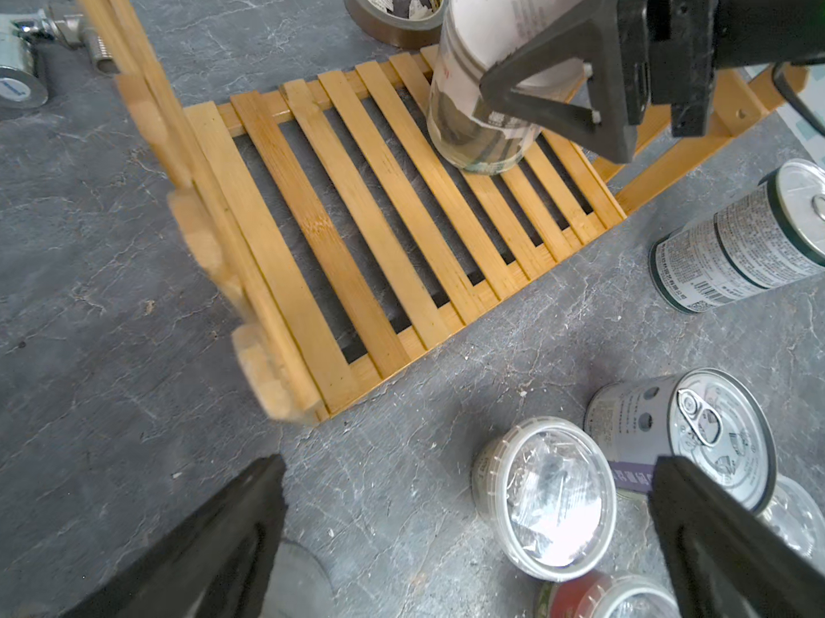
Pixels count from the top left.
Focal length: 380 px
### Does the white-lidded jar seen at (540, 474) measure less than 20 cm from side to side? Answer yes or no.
yes

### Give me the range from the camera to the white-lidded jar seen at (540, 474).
about 19.9 cm

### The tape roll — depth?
about 36.0 cm

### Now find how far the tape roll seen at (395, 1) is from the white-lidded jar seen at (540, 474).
about 38.6 cm

